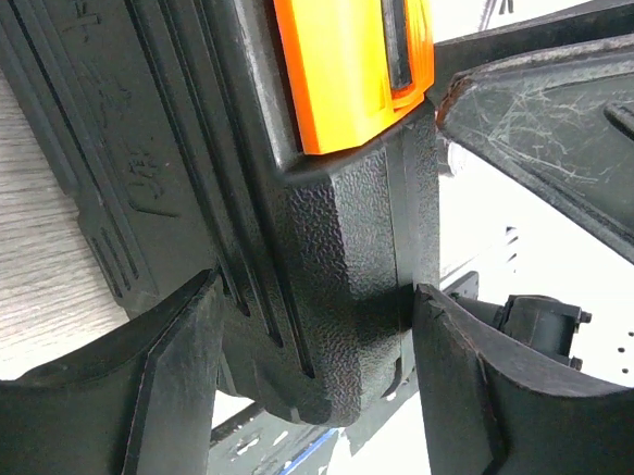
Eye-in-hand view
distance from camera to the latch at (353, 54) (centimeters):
9.7
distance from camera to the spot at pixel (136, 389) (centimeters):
6.2
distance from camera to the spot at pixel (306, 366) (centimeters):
13.2
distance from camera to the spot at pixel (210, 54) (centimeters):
10.1
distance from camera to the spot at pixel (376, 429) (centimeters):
45.1
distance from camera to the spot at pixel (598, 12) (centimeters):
12.4
